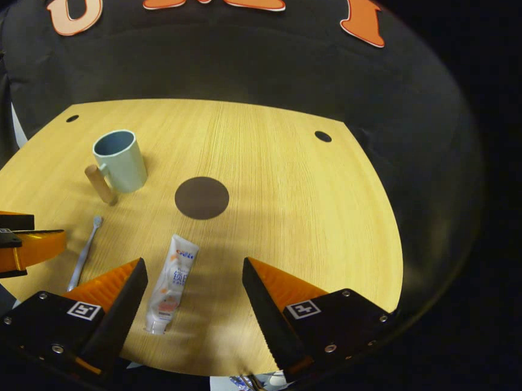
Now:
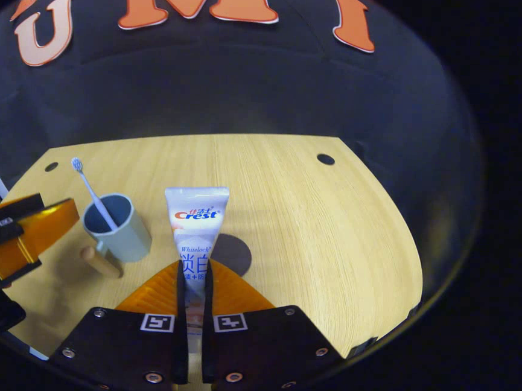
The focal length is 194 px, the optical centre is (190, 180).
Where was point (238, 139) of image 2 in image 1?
[242, 109]
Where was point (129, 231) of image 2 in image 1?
[129, 158]
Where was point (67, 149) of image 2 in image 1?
[88, 105]
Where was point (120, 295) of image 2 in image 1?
[109, 218]
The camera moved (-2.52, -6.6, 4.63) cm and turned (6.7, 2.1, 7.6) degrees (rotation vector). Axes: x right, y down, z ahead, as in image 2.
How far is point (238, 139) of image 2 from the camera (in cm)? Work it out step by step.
Same point in image 1: (242, 109)
Lens distortion: too large to triangulate
Depth by eye ≈ 53.2 cm
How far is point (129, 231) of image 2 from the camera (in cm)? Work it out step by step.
Same point in image 1: (129, 158)
Lens distortion: too large to triangulate
Depth by eye ≈ 21.6 cm
